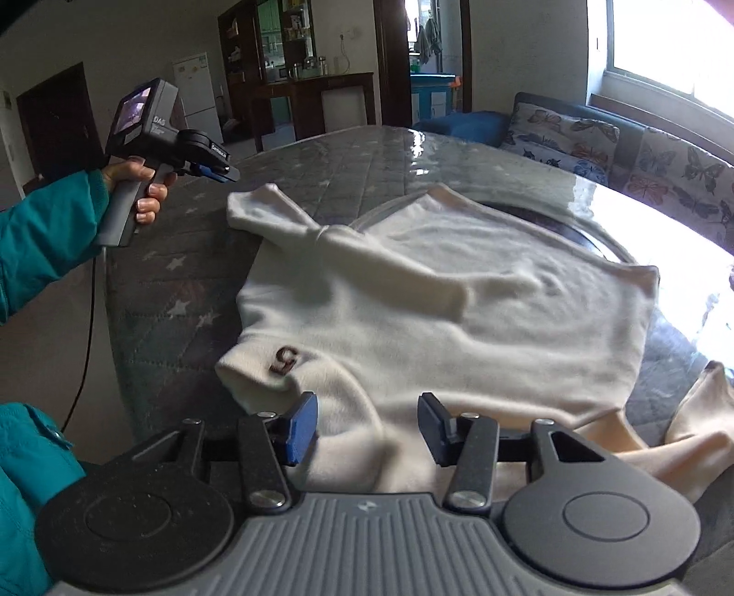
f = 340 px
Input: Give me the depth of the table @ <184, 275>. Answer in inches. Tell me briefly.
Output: 12.4in.
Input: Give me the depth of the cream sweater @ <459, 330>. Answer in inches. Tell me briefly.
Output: 9.1in.
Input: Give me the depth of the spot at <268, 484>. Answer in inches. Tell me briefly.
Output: 2.4in.
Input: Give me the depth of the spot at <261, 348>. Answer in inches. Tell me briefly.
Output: 8.2in.
